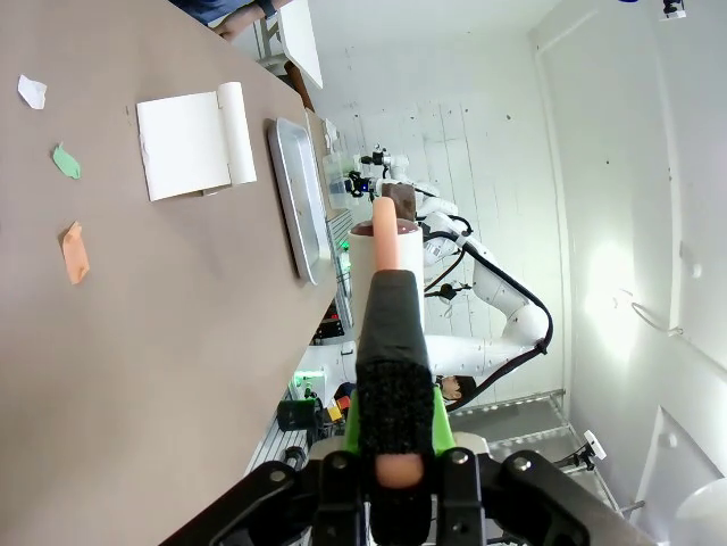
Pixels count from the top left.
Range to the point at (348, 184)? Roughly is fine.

231 centimeters

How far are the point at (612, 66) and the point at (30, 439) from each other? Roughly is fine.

303 centimeters

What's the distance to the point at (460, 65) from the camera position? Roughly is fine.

347 centimeters

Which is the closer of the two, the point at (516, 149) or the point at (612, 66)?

the point at (612, 66)

